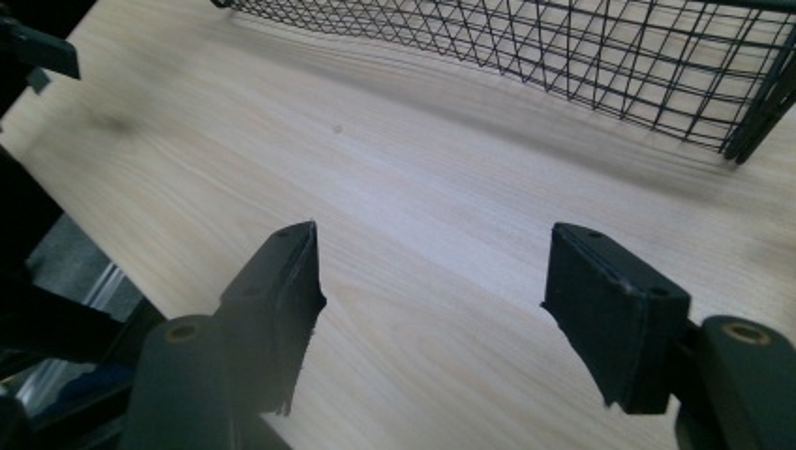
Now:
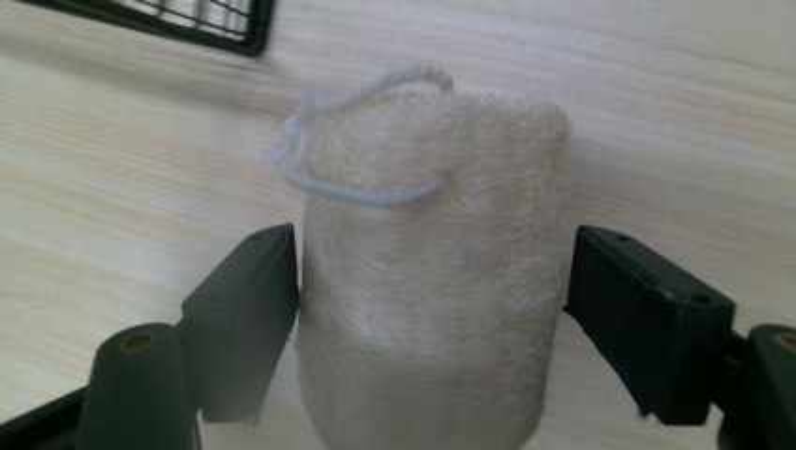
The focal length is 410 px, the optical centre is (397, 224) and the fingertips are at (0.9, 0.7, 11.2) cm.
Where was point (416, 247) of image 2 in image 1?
out of view
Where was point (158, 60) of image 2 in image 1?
[634, 158]
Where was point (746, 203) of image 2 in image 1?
out of view
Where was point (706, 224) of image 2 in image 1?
out of view
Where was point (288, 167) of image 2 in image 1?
[748, 250]
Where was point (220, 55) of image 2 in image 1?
[694, 162]
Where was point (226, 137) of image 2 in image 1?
[683, 218]
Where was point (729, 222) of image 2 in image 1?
out of view
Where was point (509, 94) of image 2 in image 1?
out of view
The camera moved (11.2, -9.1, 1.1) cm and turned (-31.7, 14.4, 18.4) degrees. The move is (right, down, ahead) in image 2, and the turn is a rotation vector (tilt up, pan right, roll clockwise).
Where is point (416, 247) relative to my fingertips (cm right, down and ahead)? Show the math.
Match in image 1: out of view, so can't triangulate
Depth ≈ 7.3 cm
Right of the camera = (x - centre x) * depth / focal length = (416 - 397) * 7.3 / 410 = 0.3 cm
Down from the camera = (y - centre y) * depth / focal length = (247 - 224) * 7.3 / 410 = 0.4 cm
From the fingertips = (right, down, depth) - fingertips = (0.3, 0.4, 7.3) - (0.9, 0.7, 11.2) = (-0.6, -0.3, -3.9) cm
Is that point where the fingertips would close? maybe
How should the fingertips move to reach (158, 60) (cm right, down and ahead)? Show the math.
Match in image 1: (634, 158)
Lens distortion: small
Without the rotation = (634, 158) rotated by (31.7, -14.4, -18.4) degrees = (486, -182)
Shift in x = 486 - 158 = 328 px
Pixels from centre = 486 - 397 = 89 px
Depth = (focal length * move right - pixels from centre * move ahead) / shift = (410 * 11.2 - 89 * 1.1) / 328 = (4592 - 97.9) / 328 = 4494.1 / 328 = 13.7 cm
Right of the camera = (x - centre x) * depth / focal length = (158 - 397) * 13.7 / 410 = -8.0 cm
Down from the camera = (y - centre y) * depth / focal length = (60 - 224) * 13.7 / 410 = -5.5 cm
From the fingertips = (right, down, depth) - fingertips = (-8.0, -5.5, 13.7) - (0.9, 0.7, 11.2) = (-8.9, -6.2, 2.5) cm
Is that point where the fingertips would close? no
